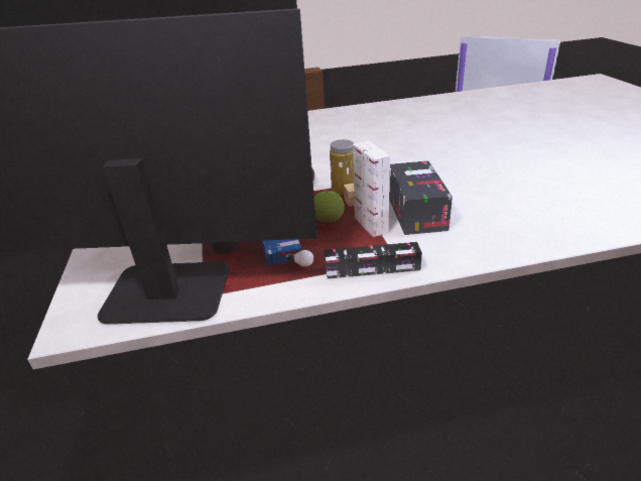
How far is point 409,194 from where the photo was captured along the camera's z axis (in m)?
1.007

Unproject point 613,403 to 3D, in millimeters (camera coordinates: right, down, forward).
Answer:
(917, 511, 1475)

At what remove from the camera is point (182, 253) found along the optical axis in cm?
102.5

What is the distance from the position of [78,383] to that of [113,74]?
1.362 meters

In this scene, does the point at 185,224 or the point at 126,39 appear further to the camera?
the point at 185,224

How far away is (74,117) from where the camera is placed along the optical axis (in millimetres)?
717

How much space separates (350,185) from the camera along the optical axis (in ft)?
3.804

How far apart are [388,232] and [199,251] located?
0.419 meters

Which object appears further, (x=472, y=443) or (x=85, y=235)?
(x=472, y=443)

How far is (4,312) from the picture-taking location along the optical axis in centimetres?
203.0

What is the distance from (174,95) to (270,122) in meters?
0.145

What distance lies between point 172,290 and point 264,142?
33.5 cm

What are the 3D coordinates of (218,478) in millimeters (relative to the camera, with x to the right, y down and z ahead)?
(-293, 680, 1348)

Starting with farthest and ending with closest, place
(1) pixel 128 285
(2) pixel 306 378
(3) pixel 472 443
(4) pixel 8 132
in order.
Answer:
1. (2) pixel 306 378
2. (3) pixel 472 443
3. (1) pixel 128 285
4. (4) pixel 8 132

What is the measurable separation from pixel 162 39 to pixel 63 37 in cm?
13.7

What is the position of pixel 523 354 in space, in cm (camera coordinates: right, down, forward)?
(71.7, 40.2, 166.3)

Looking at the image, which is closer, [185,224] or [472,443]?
[185,224]

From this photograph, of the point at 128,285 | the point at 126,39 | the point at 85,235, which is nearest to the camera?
the point at 126,39

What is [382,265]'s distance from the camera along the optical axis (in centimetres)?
90.8

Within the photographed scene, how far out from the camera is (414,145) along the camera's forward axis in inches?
57.05

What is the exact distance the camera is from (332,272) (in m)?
0.909

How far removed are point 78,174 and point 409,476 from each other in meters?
1.144

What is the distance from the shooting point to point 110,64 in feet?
2.210
